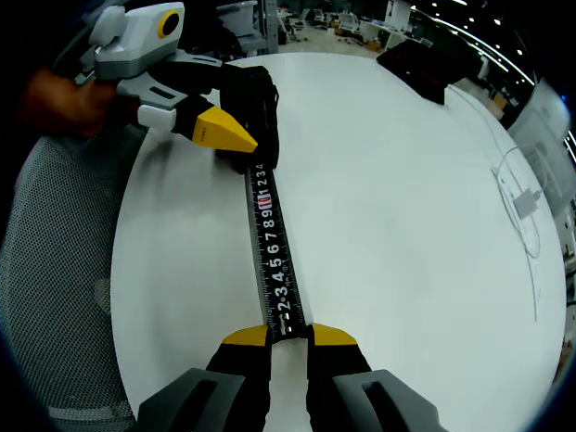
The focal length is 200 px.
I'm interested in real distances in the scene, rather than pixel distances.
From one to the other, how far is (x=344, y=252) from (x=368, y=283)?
3.1cm

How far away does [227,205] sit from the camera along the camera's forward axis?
172mm

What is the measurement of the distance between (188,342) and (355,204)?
18.3cm

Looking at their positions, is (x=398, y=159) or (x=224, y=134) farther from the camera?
(x=398, y=159)

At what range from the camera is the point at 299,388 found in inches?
3.94

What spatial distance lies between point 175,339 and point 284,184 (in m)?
0.168

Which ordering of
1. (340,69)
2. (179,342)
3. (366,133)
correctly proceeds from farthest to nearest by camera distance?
1. (340,69)
2. (366,133)
3. (179,342)

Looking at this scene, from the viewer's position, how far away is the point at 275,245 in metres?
0.130

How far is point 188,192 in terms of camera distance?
0.181 meters

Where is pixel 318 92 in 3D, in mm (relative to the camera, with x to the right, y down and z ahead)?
(48, -198, 266)

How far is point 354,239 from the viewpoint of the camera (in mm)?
151

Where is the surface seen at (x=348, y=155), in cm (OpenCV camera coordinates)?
(6.4, -6.5, 19.5)

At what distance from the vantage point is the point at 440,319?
11.3 centimetres

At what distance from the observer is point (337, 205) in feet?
0.548

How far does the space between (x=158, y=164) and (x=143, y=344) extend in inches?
8.11

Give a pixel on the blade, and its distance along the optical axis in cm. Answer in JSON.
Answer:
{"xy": [274, 260], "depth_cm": 12.5}

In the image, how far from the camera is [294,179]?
18.3 centimetres

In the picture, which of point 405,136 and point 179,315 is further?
point 405,136
